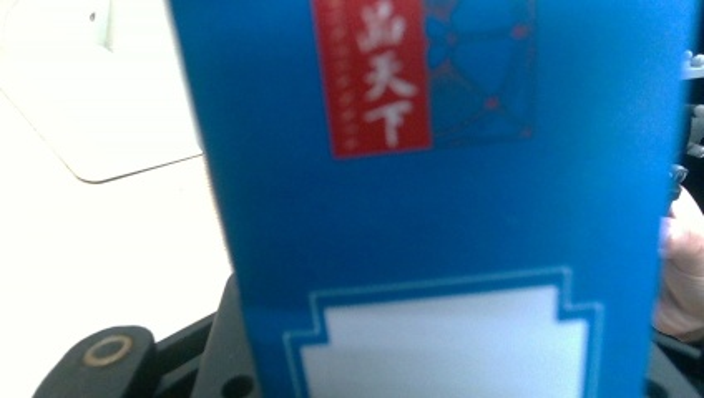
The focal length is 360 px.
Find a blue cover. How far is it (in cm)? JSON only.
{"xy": [465, 191], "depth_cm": 4.2}
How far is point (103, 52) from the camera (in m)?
0.299
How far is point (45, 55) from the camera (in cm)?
26.4
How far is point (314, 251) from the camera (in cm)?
4.4
